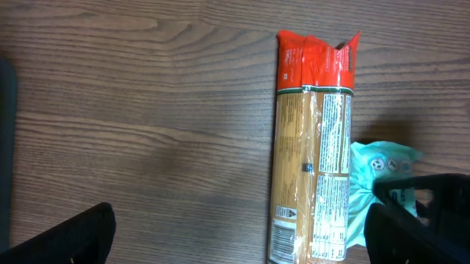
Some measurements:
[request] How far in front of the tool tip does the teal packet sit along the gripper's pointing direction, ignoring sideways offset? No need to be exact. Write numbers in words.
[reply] fourteen centimetres
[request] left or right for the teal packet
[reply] right
